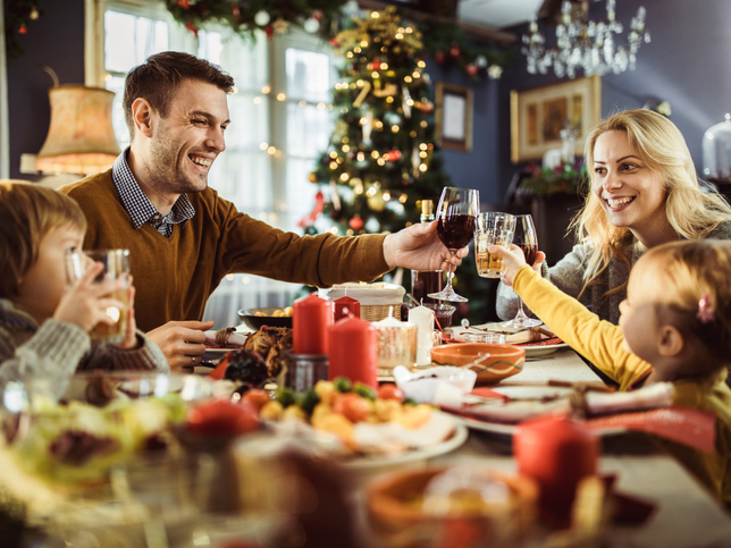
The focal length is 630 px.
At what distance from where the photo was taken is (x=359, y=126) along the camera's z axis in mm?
4887

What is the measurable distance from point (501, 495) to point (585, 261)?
1961 millimetres

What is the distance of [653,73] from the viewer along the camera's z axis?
18.8ft

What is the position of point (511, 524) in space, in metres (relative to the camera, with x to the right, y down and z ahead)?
(0.11, 0.20, 0.50)

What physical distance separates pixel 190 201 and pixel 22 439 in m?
1.53

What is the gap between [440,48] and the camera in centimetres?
603

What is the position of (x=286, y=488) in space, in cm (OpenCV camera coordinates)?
(-7, 19, 56)

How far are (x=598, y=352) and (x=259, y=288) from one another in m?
3.94

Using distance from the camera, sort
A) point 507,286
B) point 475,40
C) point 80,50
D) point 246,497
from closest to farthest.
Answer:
1. point 246,497
2. point 507,286
3. point 80,50
4. point 475,40

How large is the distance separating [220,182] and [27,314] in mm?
3915

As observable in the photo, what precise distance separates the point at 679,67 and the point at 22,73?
5188 millimetres

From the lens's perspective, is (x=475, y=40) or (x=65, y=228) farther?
(x=475, y=40)

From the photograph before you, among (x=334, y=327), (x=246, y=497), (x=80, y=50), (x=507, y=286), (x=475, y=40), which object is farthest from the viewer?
(x=475, y=40)

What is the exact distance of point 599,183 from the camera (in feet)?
7.28

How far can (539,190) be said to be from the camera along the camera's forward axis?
186 inches

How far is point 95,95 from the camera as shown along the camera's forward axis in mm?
3419

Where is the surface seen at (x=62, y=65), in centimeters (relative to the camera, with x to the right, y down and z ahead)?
(-199, -137, 415)

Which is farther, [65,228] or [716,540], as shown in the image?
[65,228]

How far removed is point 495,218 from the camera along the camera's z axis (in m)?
1.64

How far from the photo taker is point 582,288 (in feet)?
7.24

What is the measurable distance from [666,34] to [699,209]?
14.3 ft

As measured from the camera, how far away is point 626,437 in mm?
870

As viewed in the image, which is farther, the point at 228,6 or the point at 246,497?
the point at 228,6
